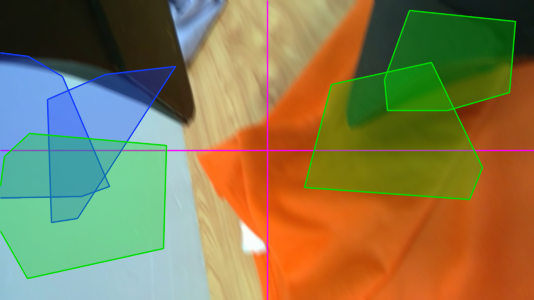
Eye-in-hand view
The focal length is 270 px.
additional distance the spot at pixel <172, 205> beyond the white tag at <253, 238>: 76mm
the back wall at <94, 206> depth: 233mm
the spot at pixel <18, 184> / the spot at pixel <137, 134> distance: 123mm
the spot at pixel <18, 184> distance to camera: 209mm
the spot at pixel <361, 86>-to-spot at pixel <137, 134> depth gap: 187mm
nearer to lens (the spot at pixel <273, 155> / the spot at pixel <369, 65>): the spot at pixel <369, 65>
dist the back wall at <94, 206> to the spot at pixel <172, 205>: 72mm
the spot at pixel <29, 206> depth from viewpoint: 203mm
